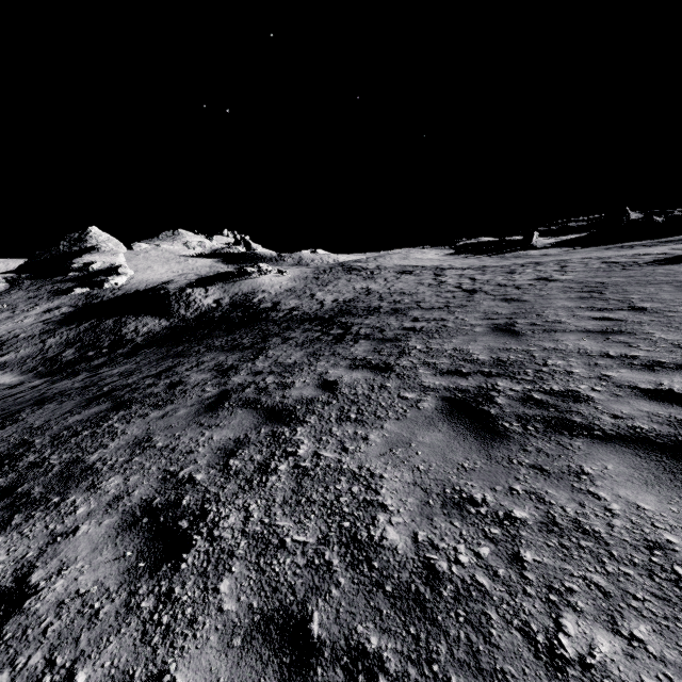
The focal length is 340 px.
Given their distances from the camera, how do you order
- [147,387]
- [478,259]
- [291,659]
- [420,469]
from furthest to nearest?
[478,259]
[147,387]
[420,469]
[291,659]

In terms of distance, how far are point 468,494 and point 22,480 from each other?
5099 millimetres

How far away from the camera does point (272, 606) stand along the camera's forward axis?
1.92m

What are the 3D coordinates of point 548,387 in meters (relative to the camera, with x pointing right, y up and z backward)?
(2.53, -0.57, -4.16)

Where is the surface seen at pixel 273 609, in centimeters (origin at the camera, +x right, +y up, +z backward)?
(-38, -150, -191)

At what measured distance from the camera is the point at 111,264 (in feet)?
192

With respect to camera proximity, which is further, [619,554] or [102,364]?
[102,364]

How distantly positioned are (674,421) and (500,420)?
1412mm

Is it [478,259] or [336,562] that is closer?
[336,562]

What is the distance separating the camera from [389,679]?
149 centimetres

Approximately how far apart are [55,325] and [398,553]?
38.6 meters

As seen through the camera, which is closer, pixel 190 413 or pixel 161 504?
pixel 161 504

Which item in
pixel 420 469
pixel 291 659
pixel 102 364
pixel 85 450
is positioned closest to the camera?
pixel 291 659

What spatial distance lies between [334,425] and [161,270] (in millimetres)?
62973

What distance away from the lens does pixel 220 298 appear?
31125 millimetres

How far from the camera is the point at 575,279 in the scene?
42.9 ft

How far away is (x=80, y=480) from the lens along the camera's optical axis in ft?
12.5

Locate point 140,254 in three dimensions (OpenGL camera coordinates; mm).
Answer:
(-41013, 17733, -69625)

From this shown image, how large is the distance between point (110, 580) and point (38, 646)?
1.40 ft

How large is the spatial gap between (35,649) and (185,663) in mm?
957

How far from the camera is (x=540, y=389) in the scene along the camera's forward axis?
4.13m

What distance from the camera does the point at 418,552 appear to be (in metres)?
2.12

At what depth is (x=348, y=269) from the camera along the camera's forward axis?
128ft
